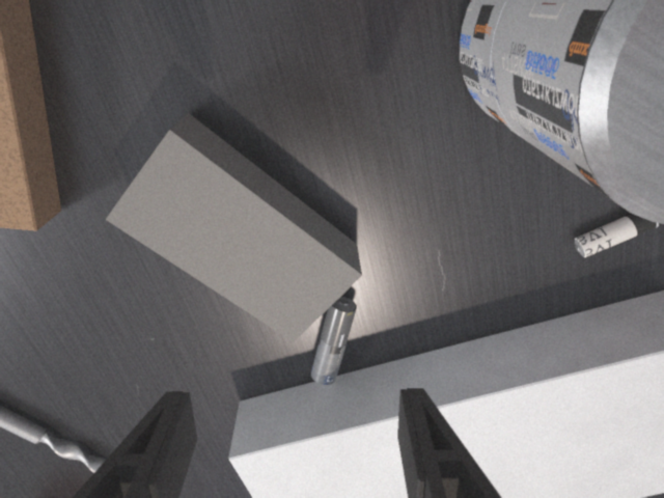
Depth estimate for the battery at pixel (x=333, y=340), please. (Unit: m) The camera sees the battery at pixel (x=333, y=340) at a depth of 0.251 m.
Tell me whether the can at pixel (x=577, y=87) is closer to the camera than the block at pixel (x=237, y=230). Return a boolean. true
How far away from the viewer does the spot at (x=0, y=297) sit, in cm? The distance from the camera to the spot at (x=0, y=297) is 25.0 cm.
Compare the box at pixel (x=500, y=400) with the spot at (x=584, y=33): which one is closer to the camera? Of the box at pixel (x=500, y=400) and the spot at (x=584, y=33), the lower depth value goes to the spot at (x=584, y=33).
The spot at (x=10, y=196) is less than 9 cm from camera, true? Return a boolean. false
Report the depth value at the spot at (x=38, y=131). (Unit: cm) The camera sees the spot at (x=38, y=131) at a depth of 20.2 cm.
